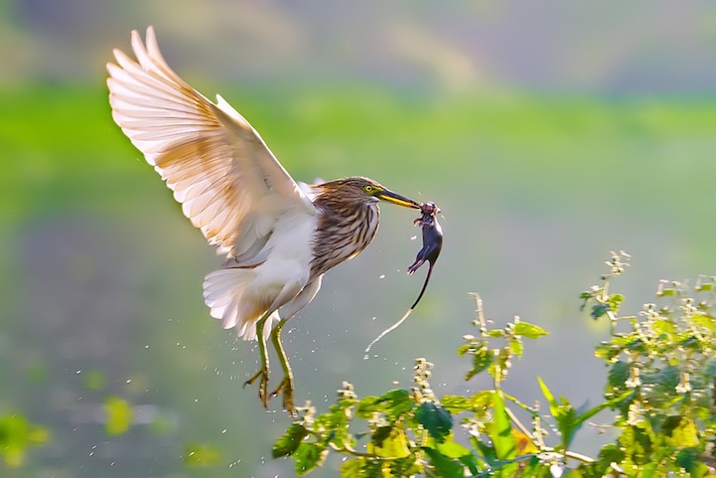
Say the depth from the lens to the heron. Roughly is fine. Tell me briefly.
The heron sits about 2.0 metres away.
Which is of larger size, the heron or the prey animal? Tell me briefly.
The heron is larger.
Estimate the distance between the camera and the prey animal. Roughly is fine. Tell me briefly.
Approximately 2.0 metres.
